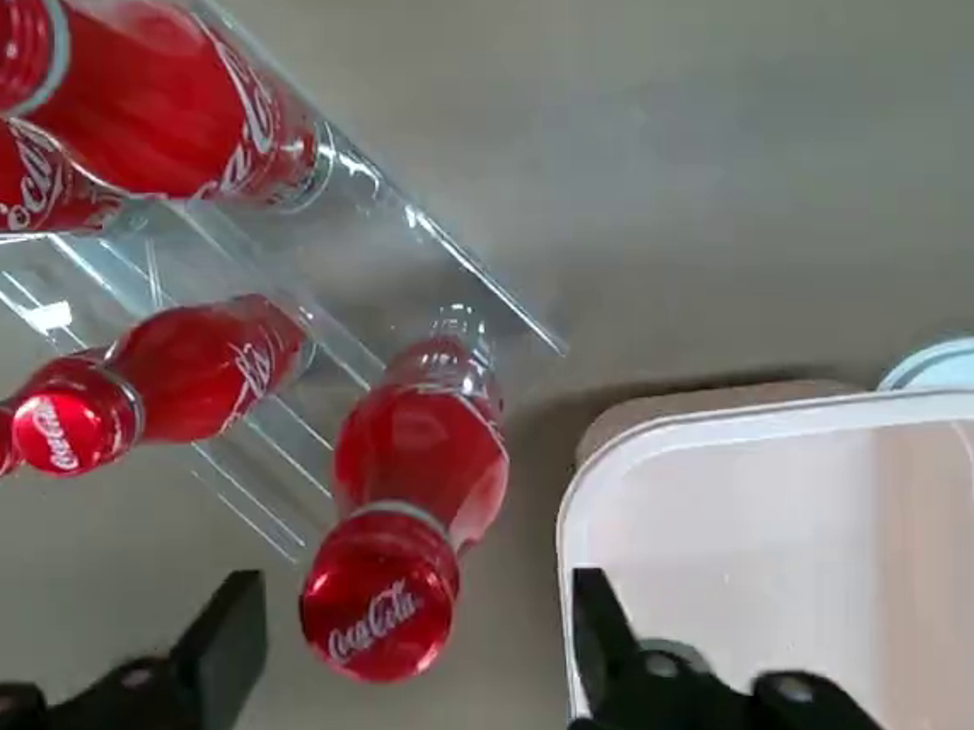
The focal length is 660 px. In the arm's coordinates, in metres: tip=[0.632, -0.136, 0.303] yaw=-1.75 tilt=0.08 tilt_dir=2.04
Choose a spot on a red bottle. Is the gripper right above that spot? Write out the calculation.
Red bottle: at (190, 370)
Spot straight below the gripper: (423, 583)
Gap right in the picture ≈ -0.092 m
Gap up in the picture ≈ 0.036 m
Picture right, in the arm's axes = (cos(yaw), sin(yaw)) = (cos(-1.75), sin(-1.75)) = (-0.178, -0.984)
Picture up, in the arm's axes = (-sin(yaw), cos(yaw)) = (0.984, -0.178)
Move = gap right · picture right + gap up · picture up = -0.092 · (-0.178, -0.984) + 0.036 · (0.984, -0.178) = (0.052, 0.084) m
New position = tip + move = (0.632, -0.136) + (0.052, 0.084) = (0.684, -0.052) m
Length of the move = √(0.052² + 0.084²) = 0.099 m
Lined up (within 0.02 m)? 0.099 ≥ 0.02, so no
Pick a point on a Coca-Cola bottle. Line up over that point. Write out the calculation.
Coca-Cola bottle: at (420, 452)
Spot straight below the gripper: (423, 583)
Gap right in the picture ≈ -0.002 m
Gap up in the picture ≈ 0.029 m
Picture right, in the arm's axes = (cos(yaw), sin(yaw)) = (cos(-1.75), sin(-1.75)) = (-0.178, -0.984)
Picture up, in the arm's axes = (-sin(yaw), cos(yaw)) = (0.984, -0.178)
Move = gap right · picture right + gap up · picture up = -0.002 · (-0.178, -0.984) + 0.029 · (0.984, -0.178) = (0.029, -0.003) m
New position = tip + move = (0.632, -0.136) + (0.029, -0.003) = (0.661, -0.139) m
Length of the move = √(0.029² + (-0.003)²) = 0.029 m
Lined up to begin with (within 0.02 m)? 0.029 ≥ 0.02, so no
